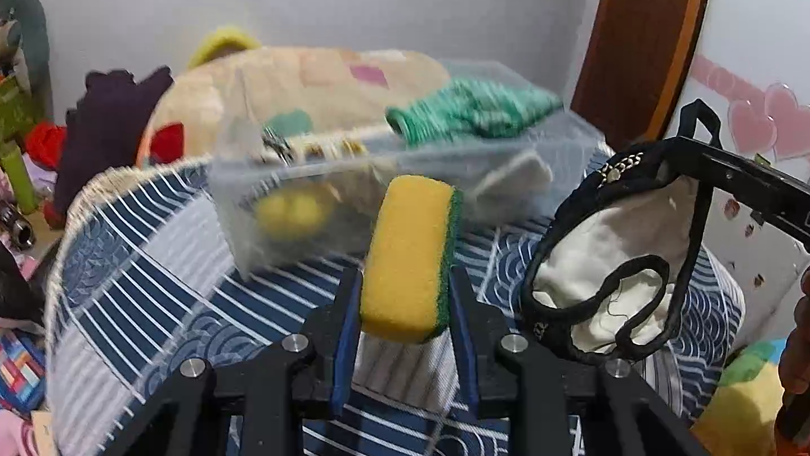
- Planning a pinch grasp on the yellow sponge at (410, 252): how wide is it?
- Best guess: 2.9 centimeters.
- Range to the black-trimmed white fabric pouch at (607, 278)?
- I'd estimate 15.6 centimeters.
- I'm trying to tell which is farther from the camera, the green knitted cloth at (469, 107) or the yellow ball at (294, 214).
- I'd go with the green knitted cloth.
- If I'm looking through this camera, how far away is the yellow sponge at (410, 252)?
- 11.8 centimeters from the camera.
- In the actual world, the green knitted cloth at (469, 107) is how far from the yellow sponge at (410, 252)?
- Estimated: 13.0 centimeters.
